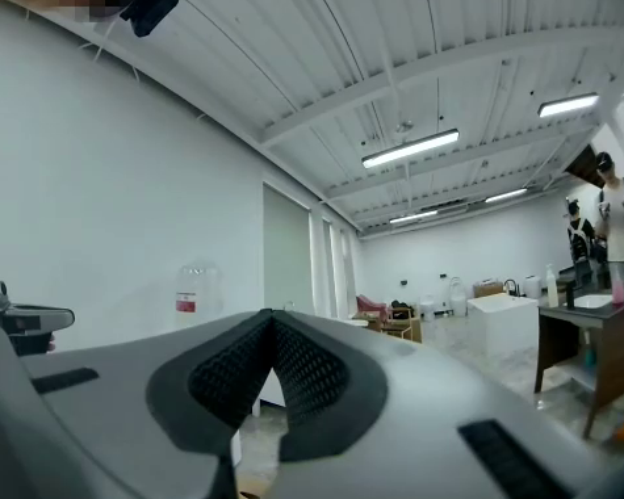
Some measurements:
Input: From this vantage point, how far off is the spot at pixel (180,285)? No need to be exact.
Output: about 1.0 meters
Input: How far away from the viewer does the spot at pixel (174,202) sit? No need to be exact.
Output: about 1.2 meters
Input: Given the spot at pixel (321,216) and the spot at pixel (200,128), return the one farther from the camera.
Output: the spot at pixel (321,216)
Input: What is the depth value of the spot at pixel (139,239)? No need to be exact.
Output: about 1.0 meters
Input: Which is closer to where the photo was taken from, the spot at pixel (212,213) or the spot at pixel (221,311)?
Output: the spot at pixel (221,311)
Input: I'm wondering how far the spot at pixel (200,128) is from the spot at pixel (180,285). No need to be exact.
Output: about 1.5 meters
